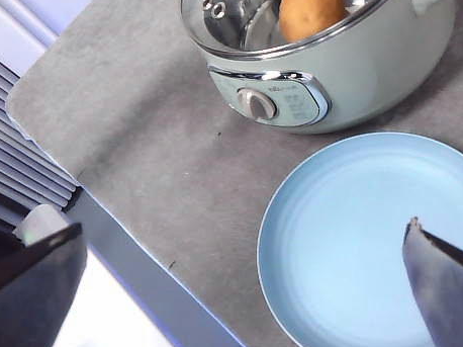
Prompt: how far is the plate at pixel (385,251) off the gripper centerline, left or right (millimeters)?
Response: right: 115 mm

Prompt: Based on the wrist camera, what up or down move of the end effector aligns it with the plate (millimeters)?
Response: down: 143 mm

